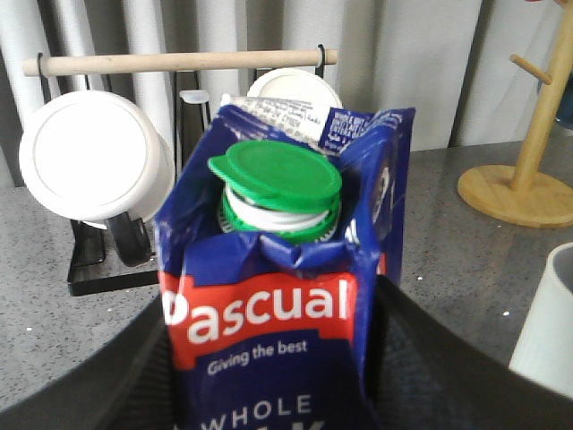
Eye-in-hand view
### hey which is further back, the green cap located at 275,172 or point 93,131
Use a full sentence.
Checking the green cap located at 275,172 against point 93,131, the farther from the camera turns out to be point 93,131.

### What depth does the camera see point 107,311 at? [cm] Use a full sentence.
By my estimate, point 107,311 is 34.6 centimeters from the camera.

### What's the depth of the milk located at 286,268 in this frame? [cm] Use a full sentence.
Along the camera's viewing axis, the milk located at 286,268 is 8.7 centimeters out.

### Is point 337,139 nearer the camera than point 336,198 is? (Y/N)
N

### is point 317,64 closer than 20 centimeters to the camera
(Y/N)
N

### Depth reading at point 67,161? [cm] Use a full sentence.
Point 67,161 sits 28.1 centimeters from the camera.

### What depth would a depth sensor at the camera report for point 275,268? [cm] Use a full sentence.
Relative to the camera, point 275,268 sits at a depth of 8.9 centimeters.

